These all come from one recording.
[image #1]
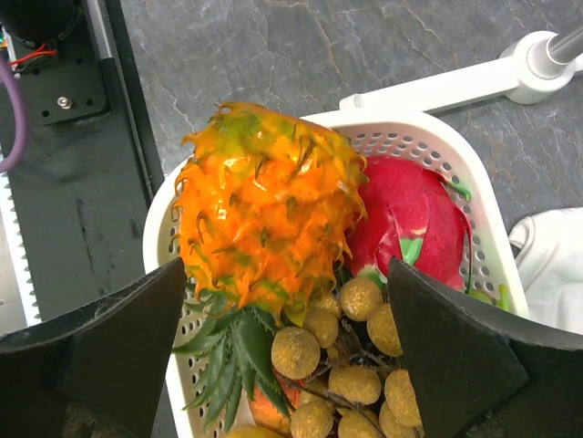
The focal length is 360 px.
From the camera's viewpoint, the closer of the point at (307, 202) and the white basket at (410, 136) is the point at (307, 202).
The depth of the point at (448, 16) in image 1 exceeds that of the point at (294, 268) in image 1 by 18 cm.
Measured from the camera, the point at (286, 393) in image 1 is 22 cm away.
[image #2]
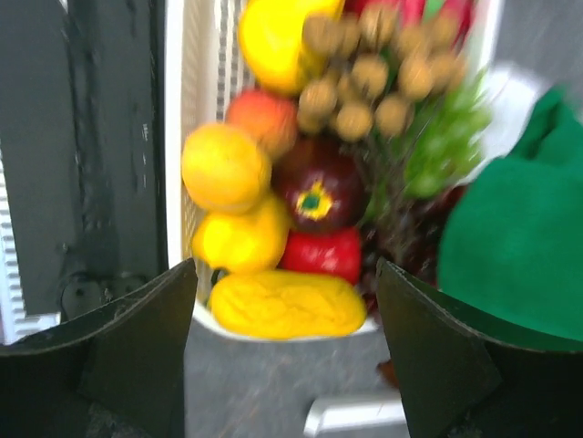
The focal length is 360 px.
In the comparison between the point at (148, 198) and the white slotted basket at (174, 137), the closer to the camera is the white slotted basket at (174, 137).
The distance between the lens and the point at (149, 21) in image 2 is 28 cm.
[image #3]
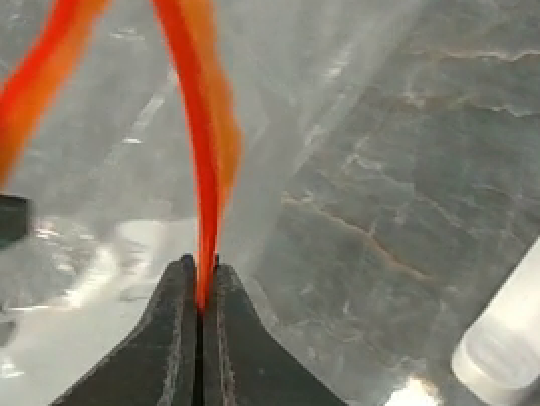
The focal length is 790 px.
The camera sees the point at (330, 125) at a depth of 36 cm.
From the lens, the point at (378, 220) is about 35 cm away.
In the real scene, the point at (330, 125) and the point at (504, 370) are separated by 13 cm, point to point.
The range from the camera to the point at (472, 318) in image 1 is 9 cm.
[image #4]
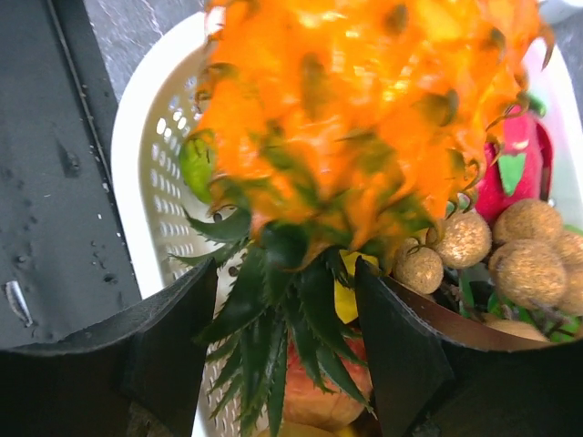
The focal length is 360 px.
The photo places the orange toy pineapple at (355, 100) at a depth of 8 cm.
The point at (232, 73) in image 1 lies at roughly 33 cm from the camera.
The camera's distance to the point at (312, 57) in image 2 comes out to 23 cm.
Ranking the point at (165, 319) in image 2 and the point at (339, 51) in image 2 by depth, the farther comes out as the point at (339, 51) in image 2.
